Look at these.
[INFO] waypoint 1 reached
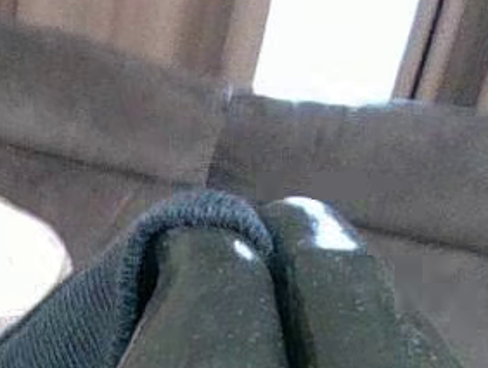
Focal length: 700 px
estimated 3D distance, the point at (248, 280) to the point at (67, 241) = 101.8cm.
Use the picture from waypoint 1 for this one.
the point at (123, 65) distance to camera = 115.5cm.
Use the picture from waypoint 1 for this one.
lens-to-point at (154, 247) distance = 8.7cm.
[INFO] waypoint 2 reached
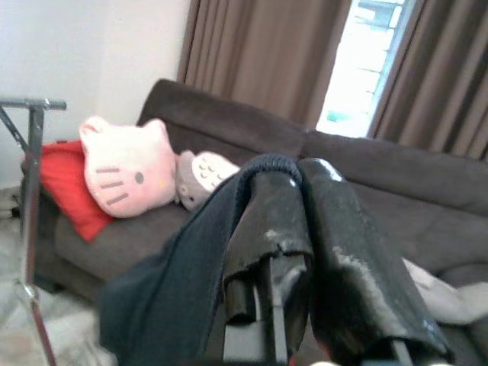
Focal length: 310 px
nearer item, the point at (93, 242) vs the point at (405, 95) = The point at (93, 242).
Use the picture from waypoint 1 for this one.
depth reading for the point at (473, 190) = 109.5cm.
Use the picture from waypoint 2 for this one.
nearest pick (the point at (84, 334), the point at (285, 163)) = The point at (285, 163).
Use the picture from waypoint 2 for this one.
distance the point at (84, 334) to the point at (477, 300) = 129.0cm.
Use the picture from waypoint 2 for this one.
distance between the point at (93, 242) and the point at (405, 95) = 147.9cm.
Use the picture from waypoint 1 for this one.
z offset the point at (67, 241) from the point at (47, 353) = 95.0cm.
